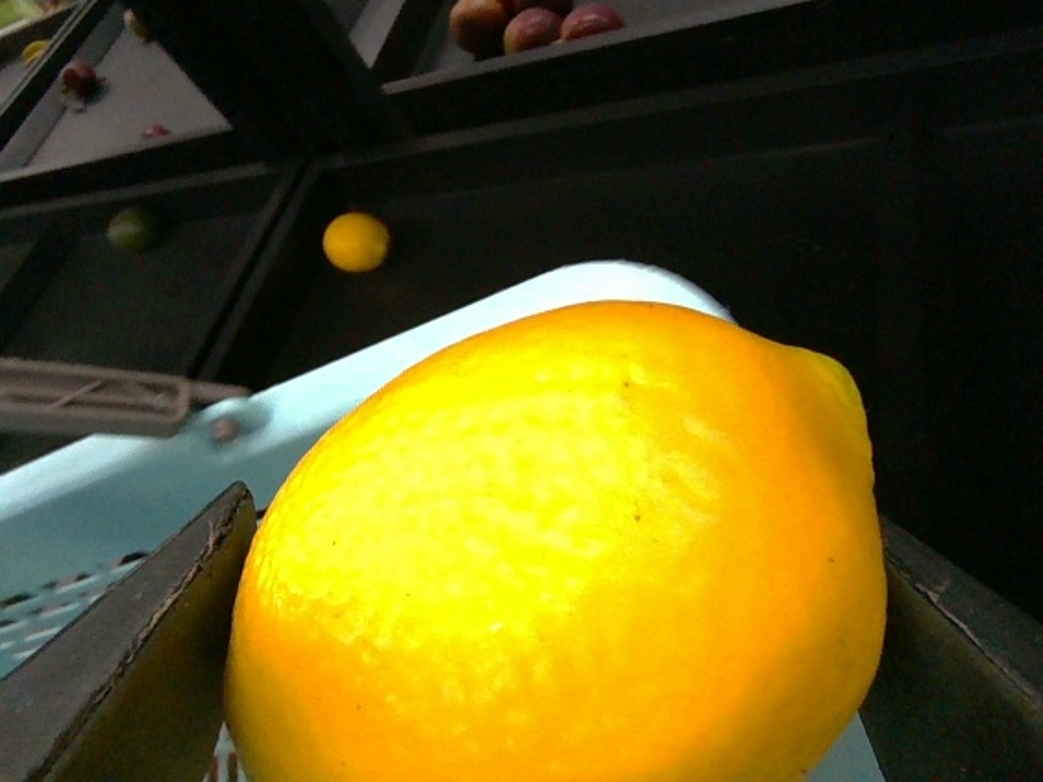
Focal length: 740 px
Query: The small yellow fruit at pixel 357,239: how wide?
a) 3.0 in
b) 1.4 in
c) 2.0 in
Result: a) 3.0 in
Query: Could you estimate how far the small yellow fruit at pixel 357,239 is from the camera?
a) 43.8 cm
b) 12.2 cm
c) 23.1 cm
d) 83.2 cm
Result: d) 83.2 cm
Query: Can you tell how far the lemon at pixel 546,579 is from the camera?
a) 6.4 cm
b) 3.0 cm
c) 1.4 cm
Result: a) 6.4 cm
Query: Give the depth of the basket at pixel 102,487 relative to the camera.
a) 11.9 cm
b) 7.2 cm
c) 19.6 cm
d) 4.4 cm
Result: c) 19.6 cm
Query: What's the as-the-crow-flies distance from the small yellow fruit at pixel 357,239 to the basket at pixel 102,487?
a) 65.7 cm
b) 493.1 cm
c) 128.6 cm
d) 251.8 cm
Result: a) 65.7 cm
